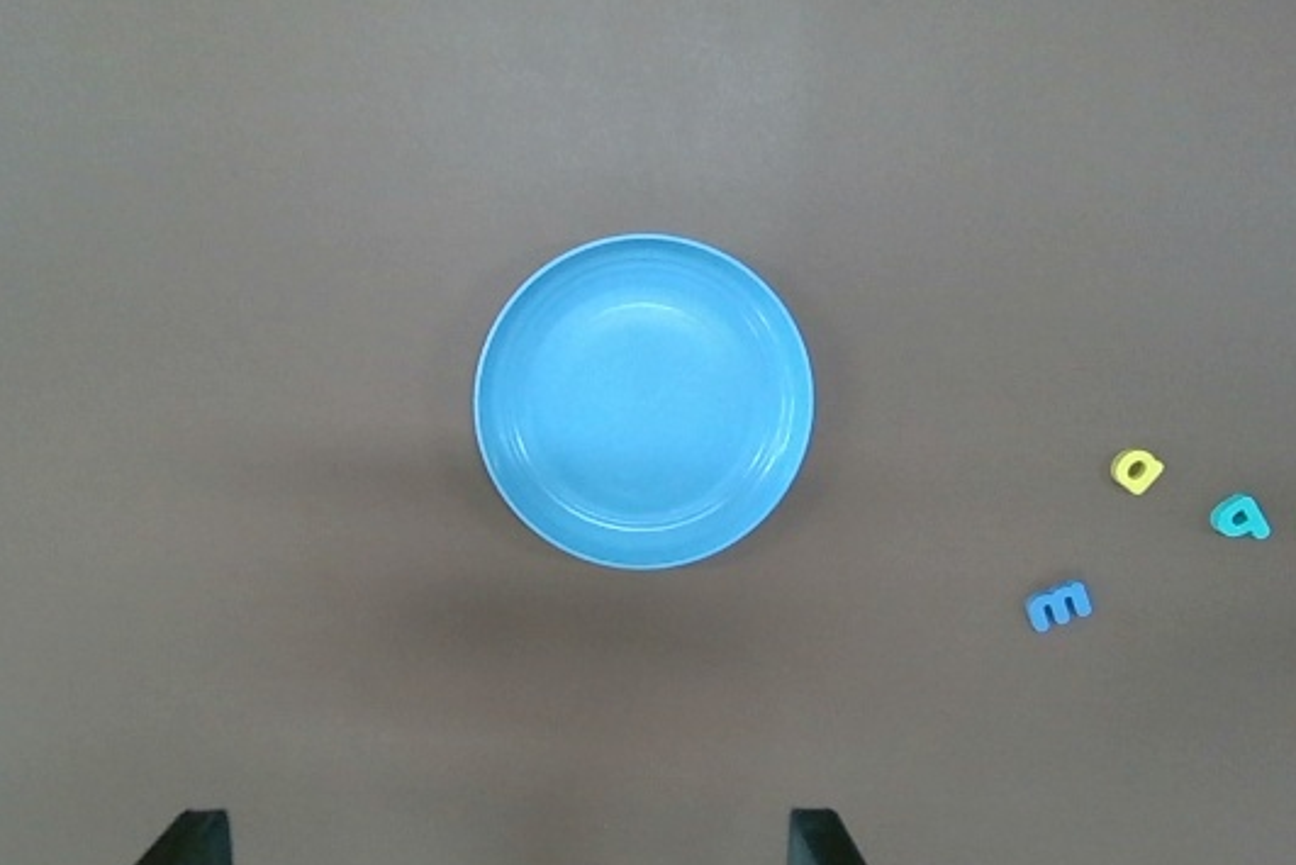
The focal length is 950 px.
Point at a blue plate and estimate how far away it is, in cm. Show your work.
Location: (644, 391)
Endpoints: (476, 402), (812, 402)
Size in the image = 812 - 476 = 336 px
Real size: about 19.5 cm
Distance = focal length * real size / size in the image = 950 * 19.5 / 336 = 55.1 cm
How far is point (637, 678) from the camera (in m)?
0.615
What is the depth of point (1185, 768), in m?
0.622
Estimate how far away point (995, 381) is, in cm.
56.7
